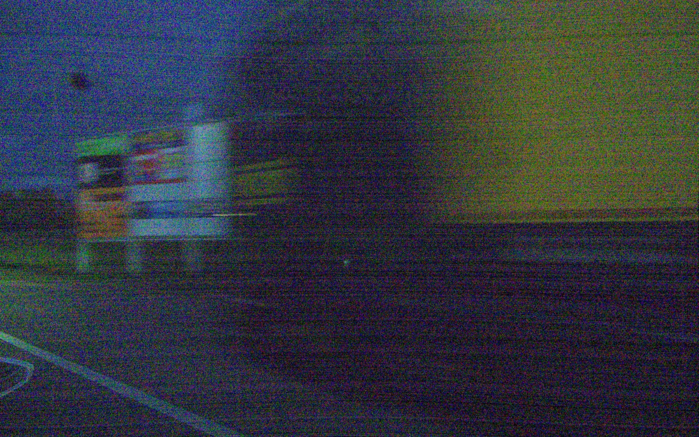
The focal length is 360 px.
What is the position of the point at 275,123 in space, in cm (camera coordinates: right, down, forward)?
(-72, -94, 343)

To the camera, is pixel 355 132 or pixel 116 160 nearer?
pixel 355 132

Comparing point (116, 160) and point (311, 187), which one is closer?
point (311, 187)

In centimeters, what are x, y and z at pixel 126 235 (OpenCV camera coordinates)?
(-629, 28, 1005)

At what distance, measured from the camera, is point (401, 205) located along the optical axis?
2757mm

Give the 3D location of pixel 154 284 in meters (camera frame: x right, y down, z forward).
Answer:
(-4.45, 1.29, 8.12)

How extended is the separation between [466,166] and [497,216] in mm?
405

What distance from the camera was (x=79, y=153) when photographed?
407 inches

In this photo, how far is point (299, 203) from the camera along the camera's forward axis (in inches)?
131

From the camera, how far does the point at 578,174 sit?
2068 mm

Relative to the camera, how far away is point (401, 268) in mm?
2777

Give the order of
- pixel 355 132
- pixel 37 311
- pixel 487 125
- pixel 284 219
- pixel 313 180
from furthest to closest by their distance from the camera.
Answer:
1. pixel 37 311
2. pixel 284 219
3. pixel 313 180
4. pixel 355 132
5. pixel 487 125

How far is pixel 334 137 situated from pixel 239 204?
134 centimetres

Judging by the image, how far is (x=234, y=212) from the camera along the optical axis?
384 cm

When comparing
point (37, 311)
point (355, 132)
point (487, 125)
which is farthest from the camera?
point (37, 311)

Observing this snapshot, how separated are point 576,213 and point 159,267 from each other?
11306mm

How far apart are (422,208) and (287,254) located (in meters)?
1.49

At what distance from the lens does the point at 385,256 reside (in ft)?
9.36

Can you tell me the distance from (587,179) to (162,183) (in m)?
9.88

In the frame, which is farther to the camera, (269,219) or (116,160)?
(116,160)

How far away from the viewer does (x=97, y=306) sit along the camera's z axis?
22.3 ft

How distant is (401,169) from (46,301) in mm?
8248

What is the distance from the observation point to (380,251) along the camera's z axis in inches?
113
